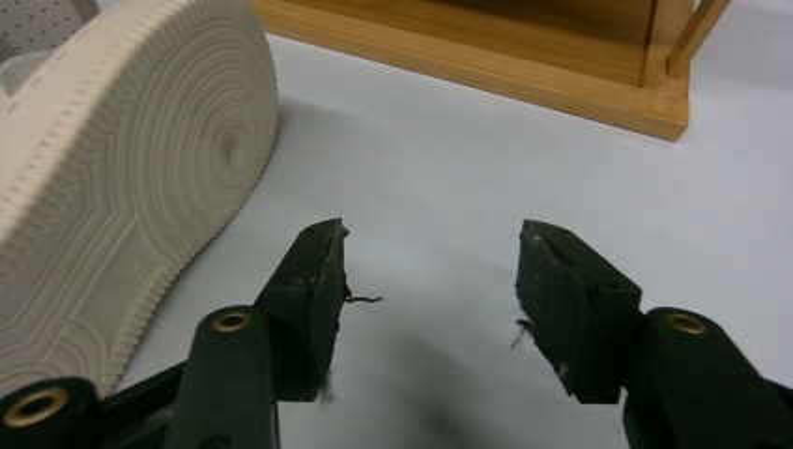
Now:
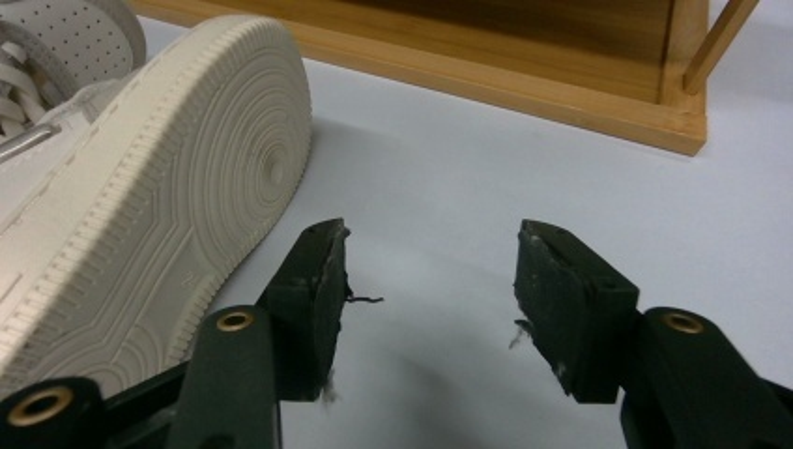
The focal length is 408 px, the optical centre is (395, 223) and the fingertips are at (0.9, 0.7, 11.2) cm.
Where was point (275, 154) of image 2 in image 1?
[235, 136]
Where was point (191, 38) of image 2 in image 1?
[129, 4]
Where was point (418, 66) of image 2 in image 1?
[392, 45]
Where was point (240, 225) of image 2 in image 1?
[195, 212]
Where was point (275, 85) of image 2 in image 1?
[233, 60]
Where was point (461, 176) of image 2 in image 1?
[440, 162]
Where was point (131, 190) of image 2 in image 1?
[56, 173]
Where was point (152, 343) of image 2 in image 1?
[93, 340]
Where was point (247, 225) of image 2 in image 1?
[204, 212]
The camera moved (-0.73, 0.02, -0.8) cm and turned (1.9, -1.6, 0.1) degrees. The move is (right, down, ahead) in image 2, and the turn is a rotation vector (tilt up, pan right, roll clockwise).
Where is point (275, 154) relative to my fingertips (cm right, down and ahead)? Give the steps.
In image 1: (235, 136)
Lens distortion: small
With the camera's turn undone = (235, 136) rotated by (-1.9, 1.6, -0.1) degrees = (249, 151)
Shift in x = 249 - 275 = -26 px
Pixels from centre = 249 - 395 = -146 px
Depth = (focal length · move right - pixels from centre · move ahead) / shift = (408 · (-0.73) - (-146) · (-0.8)) / (-26) = (-297.84 - 116.8) / (-26) = -414.64 / (-26) = 15.9 cm
Right of the camera = (x - centre x) · depth / focal length = (275 - 395) · 15.9 / 408 = -4.7 cm
Down from the camera = (y - centre y) · depth / focal length = (154 - 223) · 15.9 / 408 = -2.7 cm
From the fingertips = (right, down, depth) - fingertips = (-4.7, -2.7, 15.9) - (0.9, 0.7, 11.2) = (-5.6, -3.4, 4.7) cm
Between the fingers? no
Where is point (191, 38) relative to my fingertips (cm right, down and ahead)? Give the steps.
In image 1: (129, 4)
Lens distortion: small
With the camera's turn undone = (129, 4) rotated by (-1.9, 1.6, -0.1) degrees = (149, 25)
Shift in x = 149 - 191 = -42 px
Pixels from centre = 149 - 395 = -246 px
Depth = (focal length · move right - pixels from centre · move ahead) / shift = (408 · (-0.73) - (-246) · (-0.8)) / (-42) = (-297.84 - 196.8) / (-42) = -494.64 / (-42) = 11.8 cm
Right of the camera = (x - centre x) · depth / focal length = (191 - 395) · 11.8 / 408 = -5.9 cm
Down from the camera = (y - centre y) · depth / focal length = (38 - 223) · 11.8 / 408 = -5.4 cm
From the fingertips = (right, down, depth) - fingertips = (-5.9, -5.4, 11.8) - (0.9, 0.7, 11.2) = (-6.8, -6.1, 0.6) cm
Between the fingers? no
